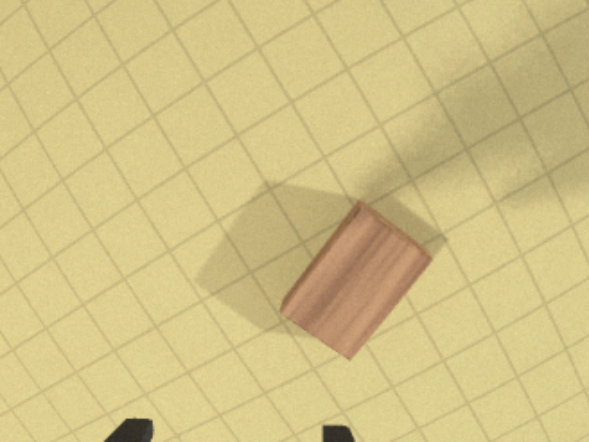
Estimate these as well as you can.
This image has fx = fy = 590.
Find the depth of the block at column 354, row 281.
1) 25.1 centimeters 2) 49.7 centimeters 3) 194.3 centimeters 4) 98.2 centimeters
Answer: 1
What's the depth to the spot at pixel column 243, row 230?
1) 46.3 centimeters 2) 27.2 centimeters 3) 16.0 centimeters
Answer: 2
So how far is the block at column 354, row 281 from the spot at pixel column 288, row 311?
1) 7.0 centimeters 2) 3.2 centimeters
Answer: 2
